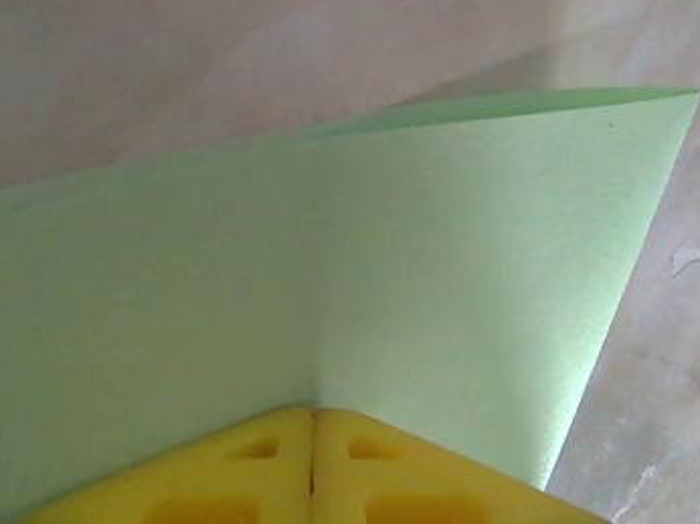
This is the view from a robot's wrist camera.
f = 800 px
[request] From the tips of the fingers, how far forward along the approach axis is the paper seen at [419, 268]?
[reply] Roughly 0.009 meters ahead of the tips.
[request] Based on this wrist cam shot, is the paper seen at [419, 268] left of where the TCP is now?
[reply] no
